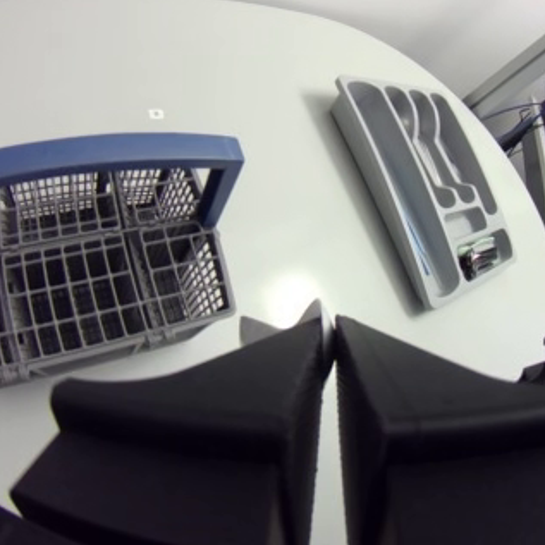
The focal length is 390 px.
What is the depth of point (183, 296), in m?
0.241
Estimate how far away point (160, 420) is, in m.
0.037
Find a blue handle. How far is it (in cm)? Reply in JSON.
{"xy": [78, 150], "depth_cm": 14.2}
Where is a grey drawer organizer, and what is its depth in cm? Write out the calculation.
Pixel: (447, 208)
Endpoints: (379, 82), (474, 284)
Size in pixels = √((474 - 379)² + (284 - 82)²) = 223 px
True size ≈ 35.9 cm
Distance = focal length × true size / size in pixels = 390 × 35.9 / 223 = 62.8 cm
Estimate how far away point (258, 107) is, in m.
0.516
